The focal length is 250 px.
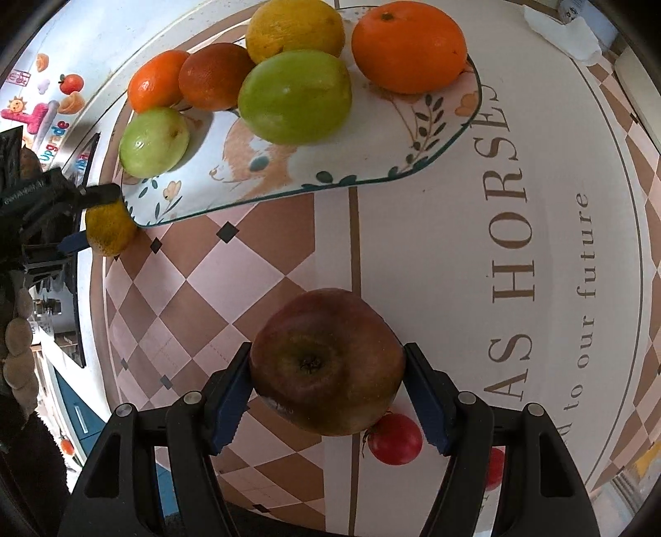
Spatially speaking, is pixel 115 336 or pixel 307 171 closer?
pixel 307 171

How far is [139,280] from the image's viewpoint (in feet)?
0.62

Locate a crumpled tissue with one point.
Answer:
(568, 35)

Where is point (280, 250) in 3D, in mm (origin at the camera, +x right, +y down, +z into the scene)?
(-28, -18, 149)

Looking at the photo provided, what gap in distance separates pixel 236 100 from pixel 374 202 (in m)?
0.12

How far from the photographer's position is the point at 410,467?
0.13 m

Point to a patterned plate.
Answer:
(313, 165)

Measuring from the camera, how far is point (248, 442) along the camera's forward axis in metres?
0.16

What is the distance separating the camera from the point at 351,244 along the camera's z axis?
13.7cm

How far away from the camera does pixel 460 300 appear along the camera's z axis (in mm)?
122

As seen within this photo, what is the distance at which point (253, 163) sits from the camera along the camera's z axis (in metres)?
0.14

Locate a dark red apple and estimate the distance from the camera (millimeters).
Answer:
[326, 362], 82 millimeters

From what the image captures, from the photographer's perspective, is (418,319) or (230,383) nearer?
(230,383)

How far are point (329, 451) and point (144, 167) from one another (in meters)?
0.23

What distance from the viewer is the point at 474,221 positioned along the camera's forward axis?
119 mm

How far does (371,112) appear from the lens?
124 millimetres

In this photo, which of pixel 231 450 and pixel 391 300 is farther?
pixel 231 450

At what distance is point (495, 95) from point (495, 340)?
15.8 centimetres

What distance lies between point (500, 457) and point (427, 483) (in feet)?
0.17

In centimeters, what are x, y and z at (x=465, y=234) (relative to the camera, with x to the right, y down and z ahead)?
(7.2, -2.4, 12.0)
